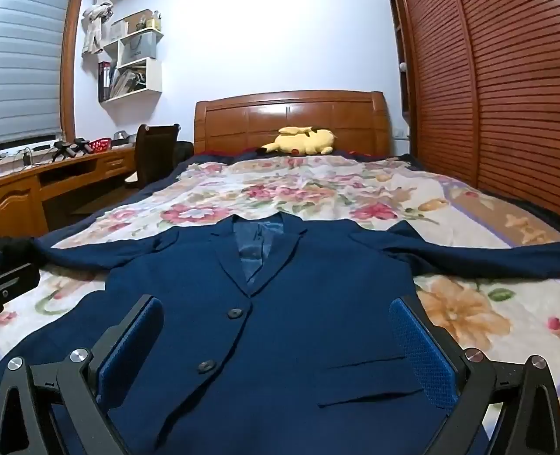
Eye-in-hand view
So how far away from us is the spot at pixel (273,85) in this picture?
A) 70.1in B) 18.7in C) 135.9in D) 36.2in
A
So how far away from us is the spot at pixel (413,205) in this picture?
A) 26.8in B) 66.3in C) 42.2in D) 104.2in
A
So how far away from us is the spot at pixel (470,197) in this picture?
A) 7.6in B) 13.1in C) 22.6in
C
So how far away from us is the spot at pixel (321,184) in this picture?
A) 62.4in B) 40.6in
B
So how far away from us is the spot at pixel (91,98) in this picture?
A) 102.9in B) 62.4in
B
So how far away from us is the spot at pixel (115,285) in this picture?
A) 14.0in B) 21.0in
A
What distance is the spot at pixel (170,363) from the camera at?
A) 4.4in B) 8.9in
B
